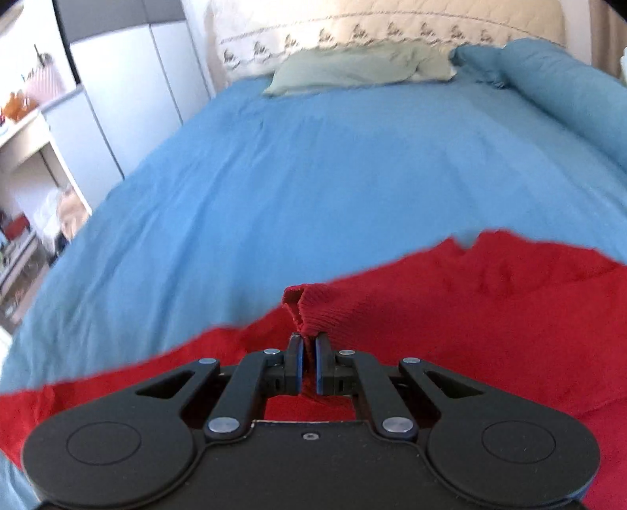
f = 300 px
Could you estimate how far the red garment at (x=472, y=315) is from the camera? Answer in a sentence.
The photo places the red garment at (x=472, y=315) at a depth of 21.8 cm.
Is the spot at pixel (x=392, y=478) more than 3 cm from where the picture was taken?
Yes
Please report the distance between the lens and the spot at pixel (x=490, y=480). Answer in a sentence.
The distance between the lens and the spot at pixel (x=490, y=480) is 3.5 cm.
